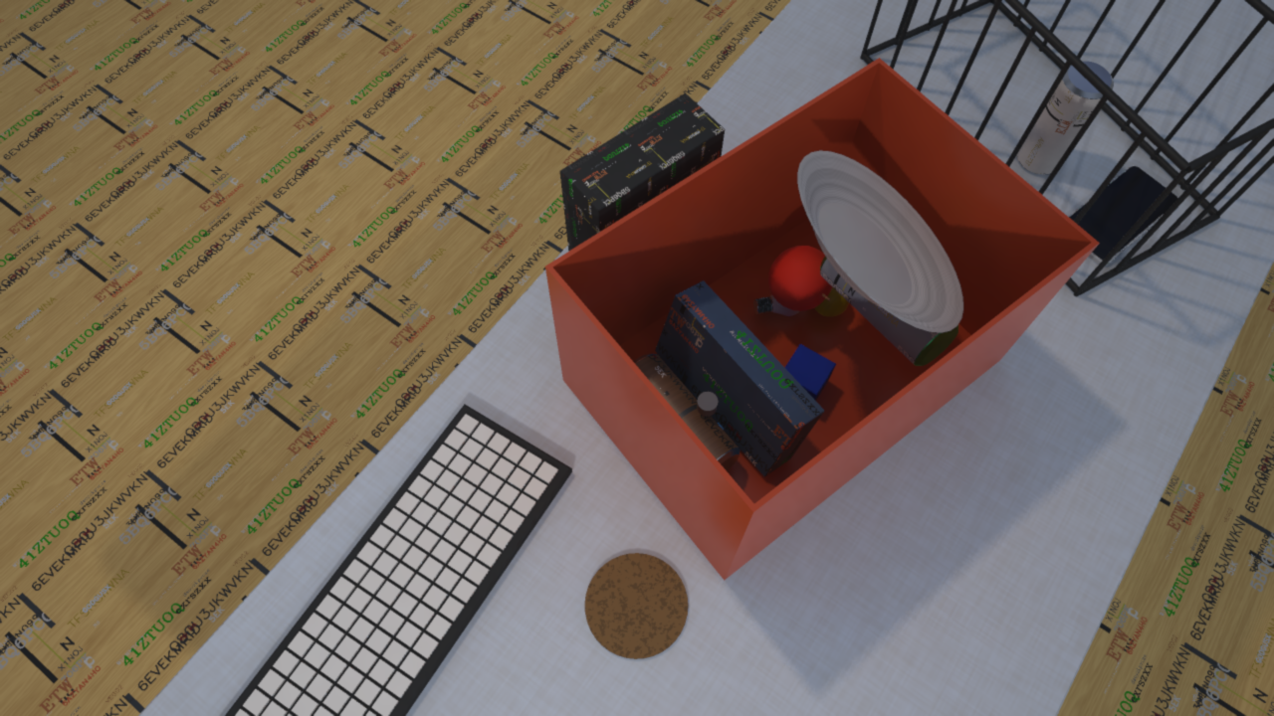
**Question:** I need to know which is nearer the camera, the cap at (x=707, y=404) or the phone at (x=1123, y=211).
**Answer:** It's the cap.

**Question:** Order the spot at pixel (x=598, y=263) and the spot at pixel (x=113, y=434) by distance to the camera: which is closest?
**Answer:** The spot at pixel (x=598, y=263), by the look of it.

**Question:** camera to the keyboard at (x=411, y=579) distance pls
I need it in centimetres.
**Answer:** It's about 81.3 centimeters away.

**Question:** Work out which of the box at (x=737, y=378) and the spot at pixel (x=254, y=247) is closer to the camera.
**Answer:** The closer one is the box at (x=737, y=378).

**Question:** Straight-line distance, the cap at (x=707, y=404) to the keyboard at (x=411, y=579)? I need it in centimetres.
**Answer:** It comes to 31.7 centimeters.

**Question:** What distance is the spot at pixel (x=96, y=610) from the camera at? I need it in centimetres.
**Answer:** Estimated at 141.1 centimeters.

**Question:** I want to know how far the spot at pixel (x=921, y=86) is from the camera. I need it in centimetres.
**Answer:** Somewhere near 104.4 centimeters.

